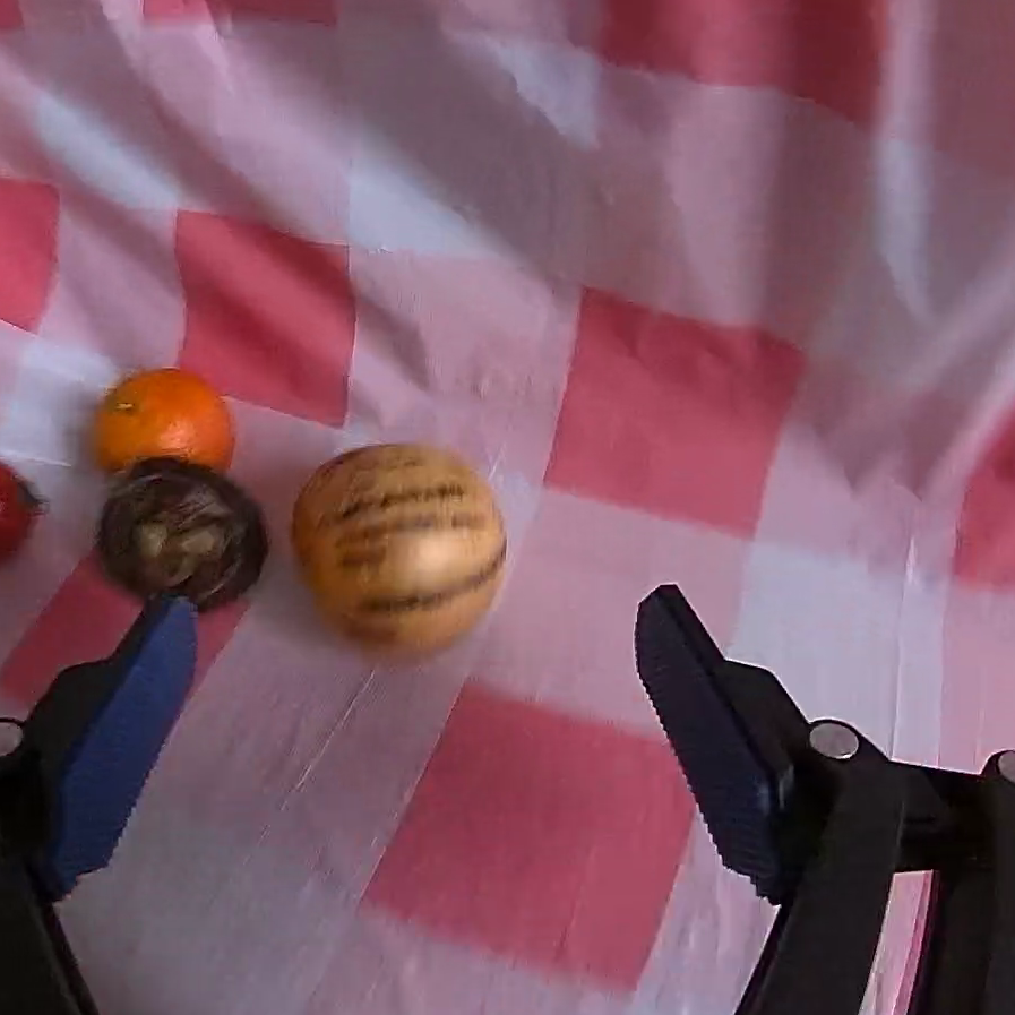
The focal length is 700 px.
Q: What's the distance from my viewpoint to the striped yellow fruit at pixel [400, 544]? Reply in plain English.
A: The striped yellow fruit at pixel [400, 544] is at a depth of 13 centimetres.
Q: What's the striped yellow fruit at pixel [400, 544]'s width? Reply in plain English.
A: To fit around the striped yellow fruit at pixel [400, 544], the fingers should spread 4 centimetres.
